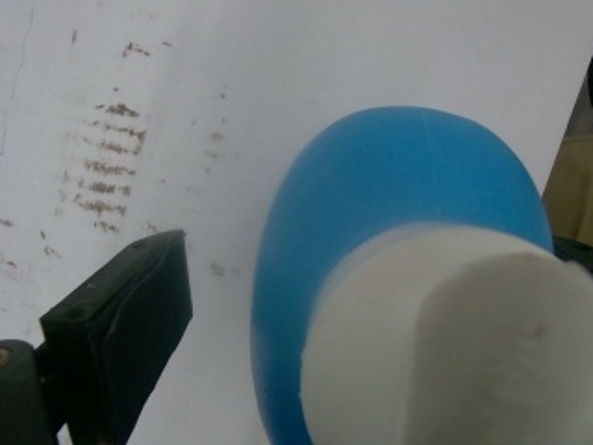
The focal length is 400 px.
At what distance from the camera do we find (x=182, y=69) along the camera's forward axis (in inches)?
8.85

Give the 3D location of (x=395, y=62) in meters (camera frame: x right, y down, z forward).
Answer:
(0.055, -0.088, 0.219)

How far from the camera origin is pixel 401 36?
21.7 centimetres

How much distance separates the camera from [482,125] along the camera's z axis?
219mm

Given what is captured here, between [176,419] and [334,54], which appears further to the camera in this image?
[176,419]

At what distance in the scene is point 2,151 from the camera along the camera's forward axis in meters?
0.234

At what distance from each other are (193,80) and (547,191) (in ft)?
0.989

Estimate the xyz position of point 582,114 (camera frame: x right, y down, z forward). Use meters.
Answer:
(0.602, -0.228, 0.814)

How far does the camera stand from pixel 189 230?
0.232 meters

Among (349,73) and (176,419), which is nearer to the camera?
(349,73)

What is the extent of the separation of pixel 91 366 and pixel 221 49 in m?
0.197

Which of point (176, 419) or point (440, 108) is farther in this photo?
point (176, 419)

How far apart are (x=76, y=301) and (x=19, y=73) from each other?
0.221m

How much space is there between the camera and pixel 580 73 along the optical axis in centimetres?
21.4

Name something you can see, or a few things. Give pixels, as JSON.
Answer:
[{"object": "bottle", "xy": [384, 175]}]

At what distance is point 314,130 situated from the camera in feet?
0.735

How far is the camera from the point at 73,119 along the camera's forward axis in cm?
23.0

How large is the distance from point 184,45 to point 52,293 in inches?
6.36
